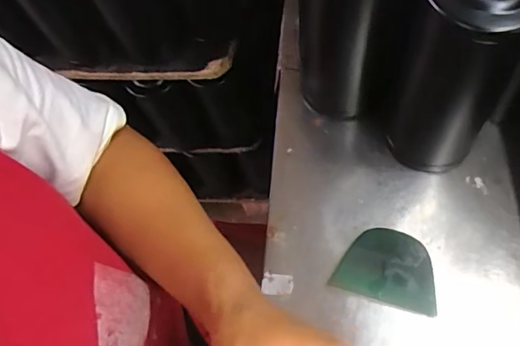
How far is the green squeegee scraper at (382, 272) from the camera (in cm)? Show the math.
Opposite edges: (329, 278), (437, 313)
Actual size ≈ 8.8 cm
Size in pixels = √((437 − 329)² + (313 − 278)²) = 114 px
Focal length ≈ 480 px
Depth = focal length × actual size ÷ size in pixels = 480 × 8.8 ÷ 114 = 37.1 cm
